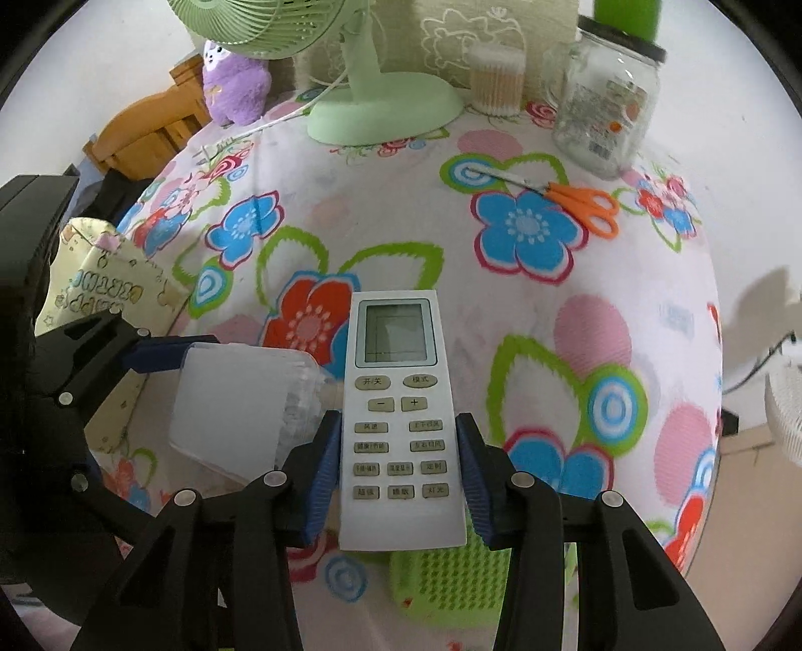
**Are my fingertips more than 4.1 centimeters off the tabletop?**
no

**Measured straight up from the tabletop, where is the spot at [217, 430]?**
approximately 4.8 centimeters

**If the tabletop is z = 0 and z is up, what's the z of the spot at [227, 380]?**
approximately 5.0 centimeters

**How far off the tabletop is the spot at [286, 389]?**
approximately 5.2 centimeters

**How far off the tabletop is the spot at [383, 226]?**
approximately 0.0 centimeters

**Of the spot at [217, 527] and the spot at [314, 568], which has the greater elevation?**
the spot at [217, 527]

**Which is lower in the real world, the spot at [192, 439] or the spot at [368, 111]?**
the spot at [368, 111]

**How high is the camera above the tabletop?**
approximately 15.3 centimeters

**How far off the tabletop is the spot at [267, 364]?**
approximately 5.1 centimeters

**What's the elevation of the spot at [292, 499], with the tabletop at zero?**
approximately 7.5 centimeters

